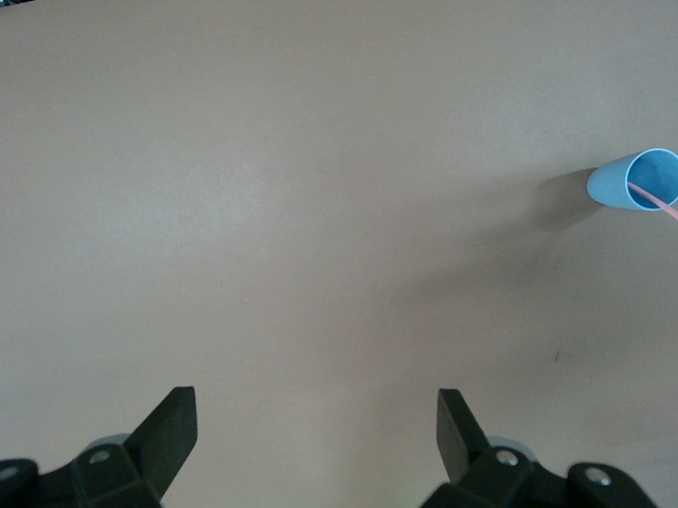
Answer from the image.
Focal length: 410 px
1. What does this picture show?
It shows a robot gripper's view of a plain pale surface with a blue cup holding a pink stick at the right.
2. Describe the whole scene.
A blue cup with a thin pink stick in it stands near the right edge of a plain, pale greyish surface, casting a soft shadow. Two black gripper fingers reach in from the bottom of the view, one on the left and one on the right. The rest of the surface is mostly empty.
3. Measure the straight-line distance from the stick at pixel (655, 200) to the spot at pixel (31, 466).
64.6 cm.
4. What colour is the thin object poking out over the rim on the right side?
The thin object is pink.
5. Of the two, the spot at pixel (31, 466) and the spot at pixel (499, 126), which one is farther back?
The spot at pixel (499, 126).
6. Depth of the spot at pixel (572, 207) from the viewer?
61.9 cm.
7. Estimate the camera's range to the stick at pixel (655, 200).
51.9 cm.
